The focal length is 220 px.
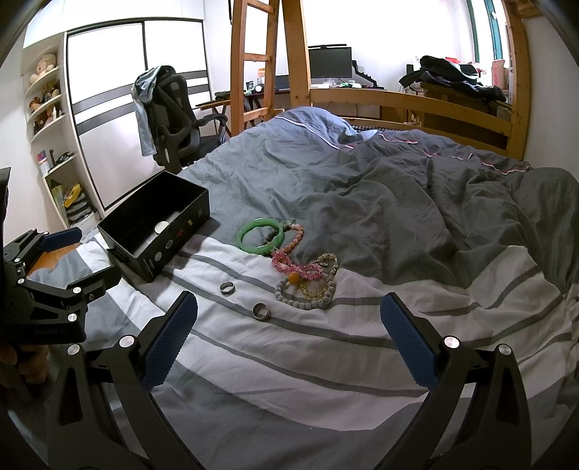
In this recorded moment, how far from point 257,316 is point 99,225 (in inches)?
11.34

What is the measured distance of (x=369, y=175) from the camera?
43.1 centimetres

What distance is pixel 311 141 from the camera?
0.620m

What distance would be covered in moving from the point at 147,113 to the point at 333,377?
1662 mm

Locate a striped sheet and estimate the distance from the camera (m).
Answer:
(326, 362), 0.187 m

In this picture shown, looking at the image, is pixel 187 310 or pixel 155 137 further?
pixel 155 137

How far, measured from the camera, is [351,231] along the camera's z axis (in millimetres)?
327

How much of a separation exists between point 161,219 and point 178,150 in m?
1.254

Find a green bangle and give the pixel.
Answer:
[260, 237]

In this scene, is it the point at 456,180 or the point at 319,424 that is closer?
the point at 319,424

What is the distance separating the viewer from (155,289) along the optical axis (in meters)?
0.274

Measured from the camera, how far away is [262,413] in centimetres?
15.1

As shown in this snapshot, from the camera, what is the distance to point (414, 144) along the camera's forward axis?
1.779ft

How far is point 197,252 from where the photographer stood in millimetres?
329

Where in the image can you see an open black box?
(188, 203)

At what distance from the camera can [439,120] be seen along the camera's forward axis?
76.3 centimetres

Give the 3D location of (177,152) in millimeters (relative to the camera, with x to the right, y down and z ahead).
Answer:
(-789, -575, 1360)

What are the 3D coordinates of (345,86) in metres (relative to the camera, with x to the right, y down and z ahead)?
(0.454, -1.204, 1.494)

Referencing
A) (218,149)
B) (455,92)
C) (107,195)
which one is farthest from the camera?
(107,195)

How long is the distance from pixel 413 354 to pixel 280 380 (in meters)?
0.153
